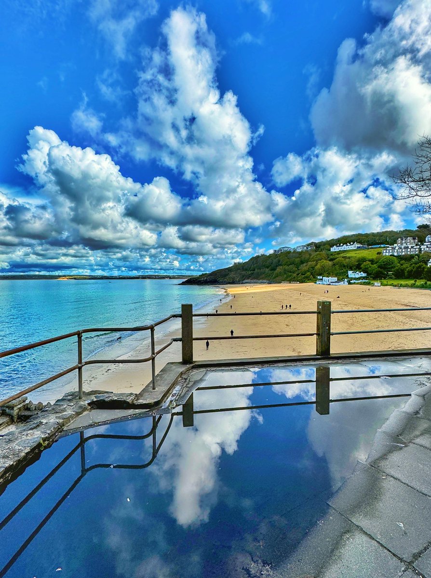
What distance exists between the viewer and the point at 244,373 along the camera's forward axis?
181 inches

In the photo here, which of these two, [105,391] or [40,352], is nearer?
[105,391]

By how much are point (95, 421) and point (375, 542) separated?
2.70 meters

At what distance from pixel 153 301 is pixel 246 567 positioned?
51.0 meters

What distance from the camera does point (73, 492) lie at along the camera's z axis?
2.08m

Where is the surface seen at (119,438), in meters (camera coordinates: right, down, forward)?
(-0.93, 1.45, 2.77)

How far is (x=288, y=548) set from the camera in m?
1.60

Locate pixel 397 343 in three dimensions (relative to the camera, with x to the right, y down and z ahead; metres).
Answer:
(9.50, 2.84, 14.92)

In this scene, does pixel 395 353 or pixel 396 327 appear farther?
pixel 396 327

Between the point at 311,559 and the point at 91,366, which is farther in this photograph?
the point at 91,366

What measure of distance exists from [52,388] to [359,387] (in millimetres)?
11448

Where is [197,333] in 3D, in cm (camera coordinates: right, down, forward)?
(-135, 333, 2127)

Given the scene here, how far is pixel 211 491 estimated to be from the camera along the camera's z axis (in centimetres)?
207

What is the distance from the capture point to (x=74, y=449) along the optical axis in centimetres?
260

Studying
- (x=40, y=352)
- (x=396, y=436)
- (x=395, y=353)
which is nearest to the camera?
(x=396, y=436)

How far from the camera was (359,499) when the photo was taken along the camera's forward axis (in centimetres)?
195

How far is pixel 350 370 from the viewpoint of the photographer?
15.3ft

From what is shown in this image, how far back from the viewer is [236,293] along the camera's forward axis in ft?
221

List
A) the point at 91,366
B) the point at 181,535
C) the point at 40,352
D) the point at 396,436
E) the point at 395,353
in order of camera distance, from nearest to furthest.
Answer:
the point at 181,535
the point at 396,436
the point at 395,353
the point at 91,366
the point at 40,352

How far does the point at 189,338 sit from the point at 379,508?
11.0 feet

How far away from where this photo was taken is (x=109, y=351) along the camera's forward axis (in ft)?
56.4

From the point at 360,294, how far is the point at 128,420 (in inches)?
1896

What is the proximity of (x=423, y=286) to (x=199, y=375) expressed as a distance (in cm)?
6008
